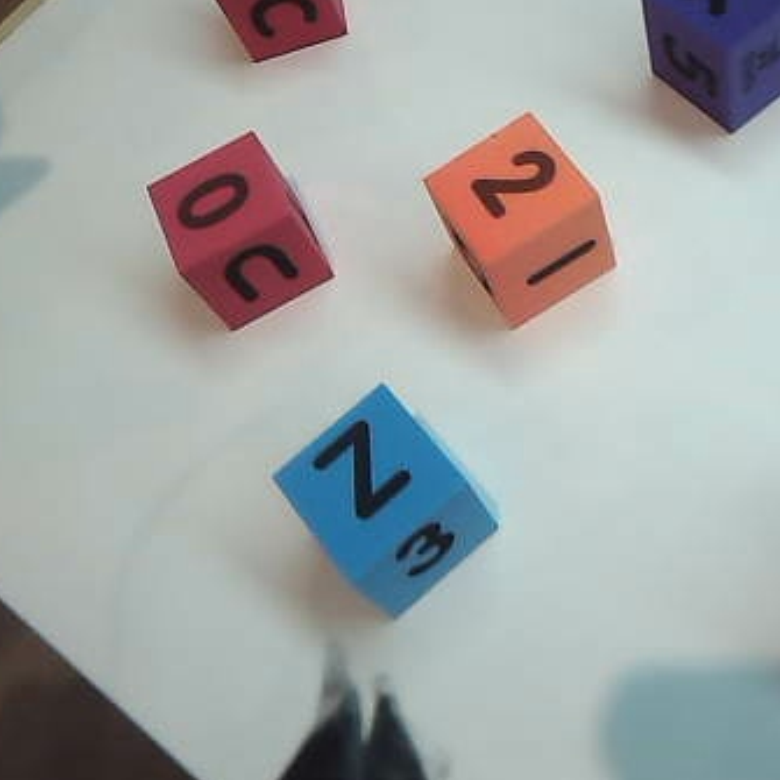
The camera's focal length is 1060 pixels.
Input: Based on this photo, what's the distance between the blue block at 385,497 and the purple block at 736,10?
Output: 22.9 cm
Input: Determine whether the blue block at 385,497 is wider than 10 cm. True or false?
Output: False
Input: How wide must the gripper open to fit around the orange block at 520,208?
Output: 5.2 cm
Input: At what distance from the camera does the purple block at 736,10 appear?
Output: 41.0 cm
